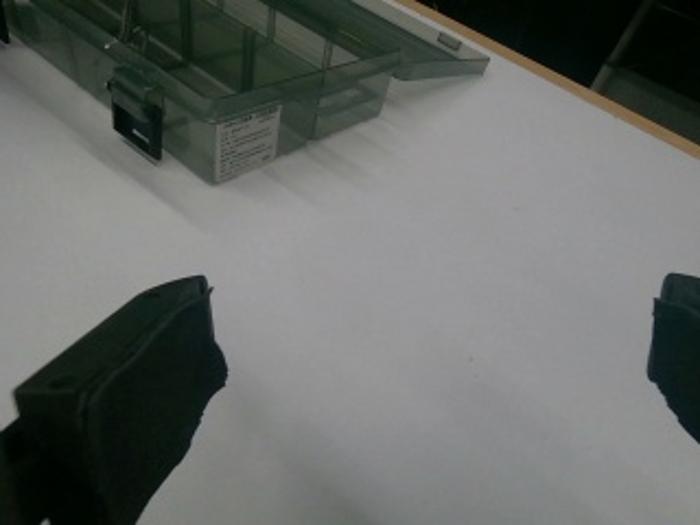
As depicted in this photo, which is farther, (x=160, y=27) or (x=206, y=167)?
(x=160, y=27)

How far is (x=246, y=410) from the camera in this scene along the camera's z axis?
0.144 meters

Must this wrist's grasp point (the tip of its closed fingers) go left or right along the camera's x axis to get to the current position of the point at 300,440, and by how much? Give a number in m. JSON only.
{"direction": "left", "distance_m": 0.033}

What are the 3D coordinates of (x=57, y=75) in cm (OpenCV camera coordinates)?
(-14.4, -9.3, 24.7)

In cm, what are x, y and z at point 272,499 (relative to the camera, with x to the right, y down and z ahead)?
(-2.0, 6.3, 12.8)

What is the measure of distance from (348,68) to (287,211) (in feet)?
0.262

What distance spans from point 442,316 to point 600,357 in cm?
6.8

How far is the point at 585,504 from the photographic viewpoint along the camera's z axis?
0.467ft

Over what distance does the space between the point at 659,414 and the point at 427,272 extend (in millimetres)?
105

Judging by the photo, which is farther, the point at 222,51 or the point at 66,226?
the point at 222,51

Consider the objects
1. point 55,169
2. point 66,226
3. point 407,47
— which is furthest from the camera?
point 407,47

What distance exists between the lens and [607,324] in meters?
0.201

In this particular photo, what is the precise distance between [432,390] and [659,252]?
177 millimetres

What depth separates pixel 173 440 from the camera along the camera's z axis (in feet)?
0.243

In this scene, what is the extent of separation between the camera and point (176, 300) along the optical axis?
7.6 cm

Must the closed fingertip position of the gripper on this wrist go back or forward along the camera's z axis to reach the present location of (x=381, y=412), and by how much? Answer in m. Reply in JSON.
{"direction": "forward", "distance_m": 0.040}

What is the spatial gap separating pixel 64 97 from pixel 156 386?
0.718ft

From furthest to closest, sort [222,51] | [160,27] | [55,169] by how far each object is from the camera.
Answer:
[160,27] > [222,51] > [55,169]

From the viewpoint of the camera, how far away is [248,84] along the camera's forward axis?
0.255m

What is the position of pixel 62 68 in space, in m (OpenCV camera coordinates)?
(-0.140, -0.095, 0.244)

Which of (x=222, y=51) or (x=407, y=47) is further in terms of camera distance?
(x=407, y=47)

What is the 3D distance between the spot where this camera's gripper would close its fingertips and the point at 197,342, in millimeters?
54

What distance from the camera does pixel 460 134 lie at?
0.965 ft

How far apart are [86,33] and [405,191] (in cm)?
15.6

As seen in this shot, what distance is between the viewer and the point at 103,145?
0.216 metres

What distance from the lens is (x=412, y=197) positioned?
0.236 metres

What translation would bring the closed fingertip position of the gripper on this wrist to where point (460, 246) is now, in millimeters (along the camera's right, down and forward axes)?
(33, -14, 107)
